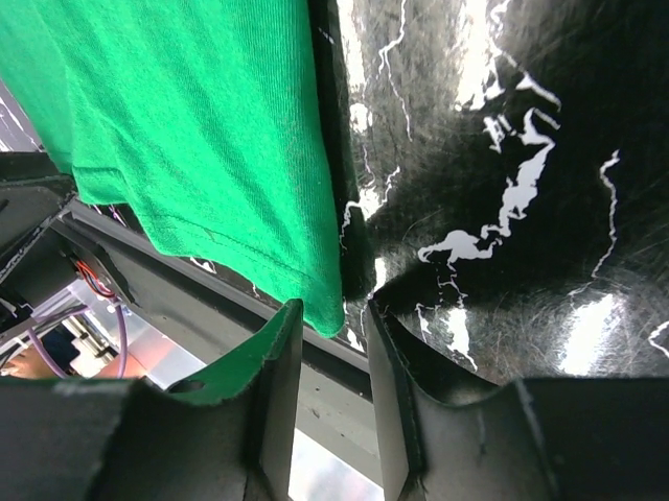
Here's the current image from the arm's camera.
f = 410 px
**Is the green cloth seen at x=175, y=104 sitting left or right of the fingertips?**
left

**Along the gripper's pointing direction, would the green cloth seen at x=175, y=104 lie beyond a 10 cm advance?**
no

